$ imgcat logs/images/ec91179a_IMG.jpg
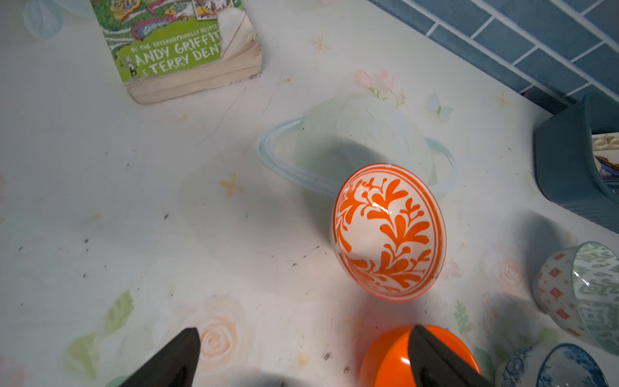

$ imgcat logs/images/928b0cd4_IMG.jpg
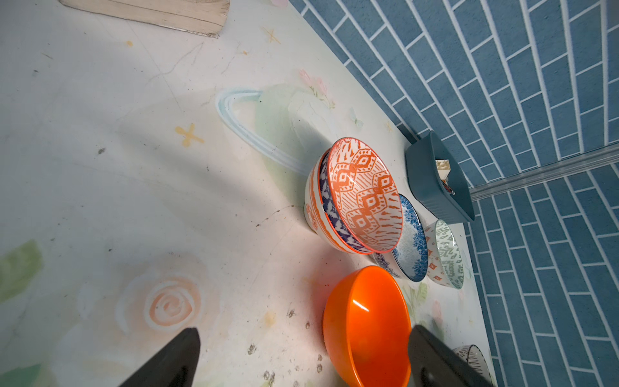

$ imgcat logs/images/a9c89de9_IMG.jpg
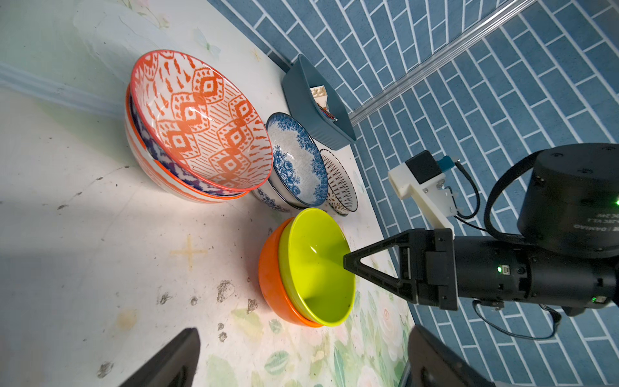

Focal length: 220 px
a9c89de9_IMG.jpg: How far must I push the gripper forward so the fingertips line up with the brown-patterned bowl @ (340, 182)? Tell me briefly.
Close to 322mm.
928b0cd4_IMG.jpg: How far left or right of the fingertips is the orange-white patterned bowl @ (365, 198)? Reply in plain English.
79mm to the right to line up with the orange-white patterned bowl @ (365, 198).
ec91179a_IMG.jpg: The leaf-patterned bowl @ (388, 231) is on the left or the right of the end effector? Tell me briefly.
Should be right.
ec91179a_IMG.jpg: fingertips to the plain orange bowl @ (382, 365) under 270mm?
yes
